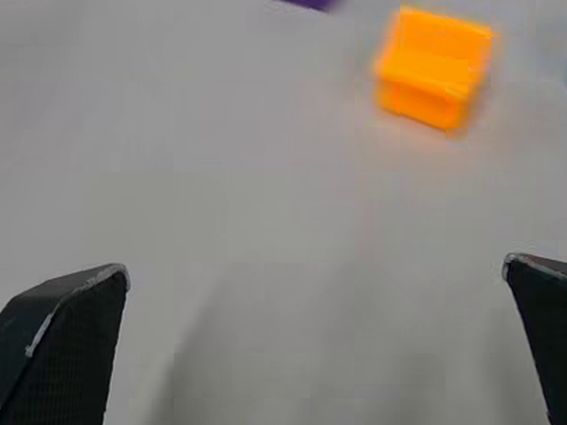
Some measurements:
Comparing the point at <436, 103> with the point at <40, 350>, the nearer to the camera is the point at <40, 350>.
Weighing the point at <543, 328> against the point at <405, 82> for camera distance, the nearer is the point at <543, 328>.
The range offset of the point at <354, 2> beyond the point at <279, 328> is 0.122 metres.
The point at <47, 343> sits 0.065 metres from the camera.
Measured point to point, the point at <405, 82> and the point at <279, 328> are 0.099 metres apart.
